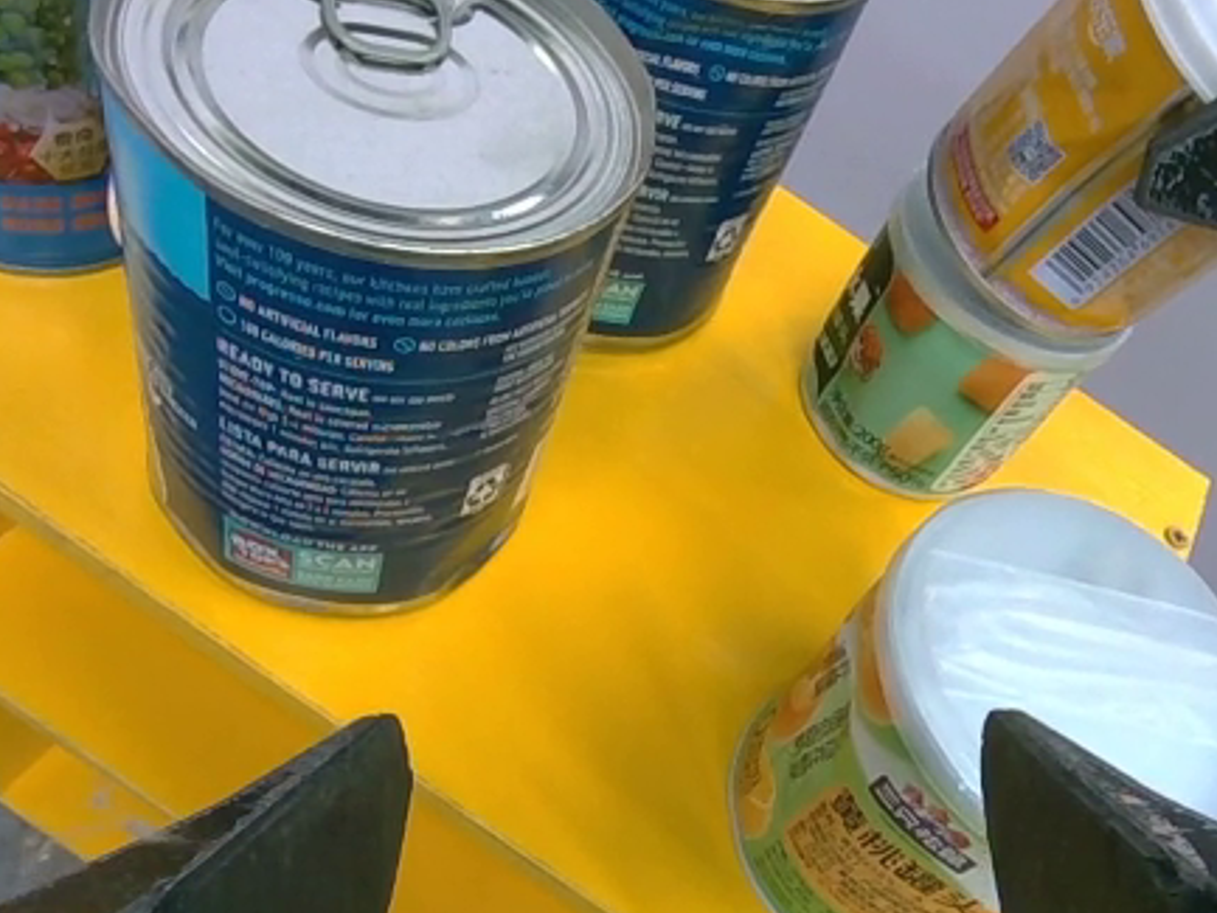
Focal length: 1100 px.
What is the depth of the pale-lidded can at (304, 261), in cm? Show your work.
Actual size ≈ 7.6 cm
Edges: (127, 261), (605, 261)
Size in the image = 605 − 127 = 478 px
Depth = focal length × actual size / size in the image = 1100 × 7.6 / 478 = 17.5 cm
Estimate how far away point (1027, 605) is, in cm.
19.1
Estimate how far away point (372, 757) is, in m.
0.129
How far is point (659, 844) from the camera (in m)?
0.239
